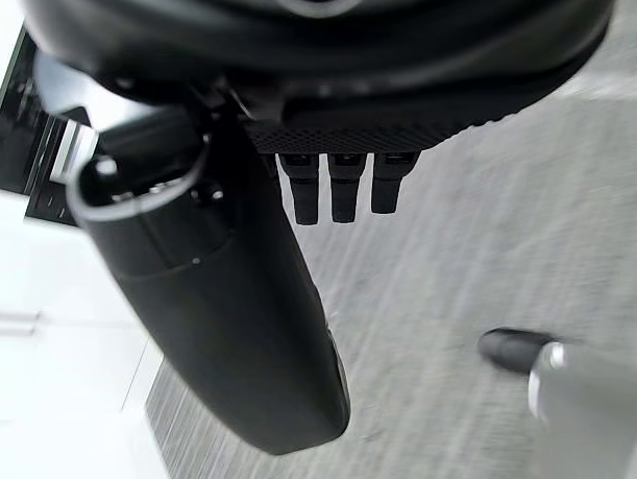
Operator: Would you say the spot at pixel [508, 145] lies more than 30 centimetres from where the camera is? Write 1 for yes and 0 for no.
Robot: 1
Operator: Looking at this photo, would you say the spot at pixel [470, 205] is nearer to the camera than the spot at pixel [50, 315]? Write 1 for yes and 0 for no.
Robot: 1
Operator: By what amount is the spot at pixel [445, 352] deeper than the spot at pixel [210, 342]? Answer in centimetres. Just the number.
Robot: 55.1
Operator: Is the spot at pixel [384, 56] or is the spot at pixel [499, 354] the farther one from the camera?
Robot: spot at pixel [499, 354]
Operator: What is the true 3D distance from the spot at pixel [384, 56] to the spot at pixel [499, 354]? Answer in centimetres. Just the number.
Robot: 63.5
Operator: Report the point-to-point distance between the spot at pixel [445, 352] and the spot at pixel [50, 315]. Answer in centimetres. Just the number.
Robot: 120.0
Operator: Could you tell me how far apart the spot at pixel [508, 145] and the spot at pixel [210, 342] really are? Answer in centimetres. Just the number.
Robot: 73.7
